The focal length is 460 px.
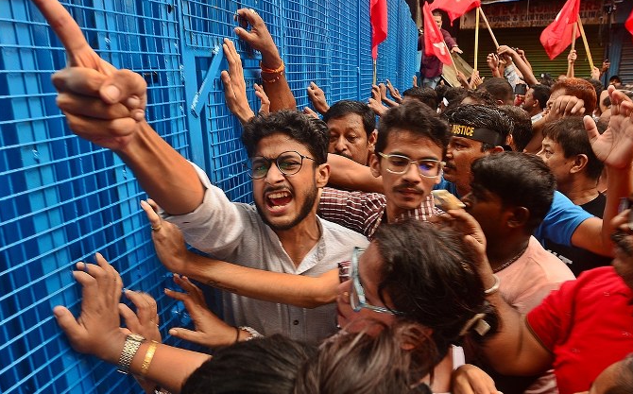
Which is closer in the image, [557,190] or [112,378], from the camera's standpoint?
[112,378]

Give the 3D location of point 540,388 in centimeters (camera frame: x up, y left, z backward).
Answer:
(-64, -75, -157)

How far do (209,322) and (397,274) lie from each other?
68cm

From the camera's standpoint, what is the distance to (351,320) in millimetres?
1215

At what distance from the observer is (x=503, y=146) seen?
8.27ft

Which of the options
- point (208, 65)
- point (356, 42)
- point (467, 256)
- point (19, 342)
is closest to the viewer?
point (19, 342)

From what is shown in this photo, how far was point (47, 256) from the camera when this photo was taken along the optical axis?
3.39 ft

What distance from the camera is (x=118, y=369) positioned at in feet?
4.03

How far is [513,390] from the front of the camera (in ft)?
5.17

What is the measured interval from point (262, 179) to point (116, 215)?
0.51 m

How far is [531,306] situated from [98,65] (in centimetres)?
151

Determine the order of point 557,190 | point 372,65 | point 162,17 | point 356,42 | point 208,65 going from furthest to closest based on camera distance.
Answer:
point 372,65
point 356,42
point 557,190
point 208,65
point 162,17

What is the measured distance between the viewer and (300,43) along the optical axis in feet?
9.11

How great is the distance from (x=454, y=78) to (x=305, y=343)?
11.3 m

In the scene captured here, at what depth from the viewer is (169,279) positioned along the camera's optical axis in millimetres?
1566

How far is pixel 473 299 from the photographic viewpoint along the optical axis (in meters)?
1.17

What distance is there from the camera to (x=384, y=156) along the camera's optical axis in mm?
1994

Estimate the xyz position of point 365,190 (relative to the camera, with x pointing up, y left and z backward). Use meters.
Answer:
(0.03, -0.24, -2.31)

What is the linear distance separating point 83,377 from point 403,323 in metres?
0.82

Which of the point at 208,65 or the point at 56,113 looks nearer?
the point at 56,113

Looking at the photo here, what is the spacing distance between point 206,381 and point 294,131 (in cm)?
102

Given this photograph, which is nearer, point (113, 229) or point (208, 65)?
point (113, 229)

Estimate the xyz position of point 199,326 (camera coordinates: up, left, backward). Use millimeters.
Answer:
(-415, 375, -1477)
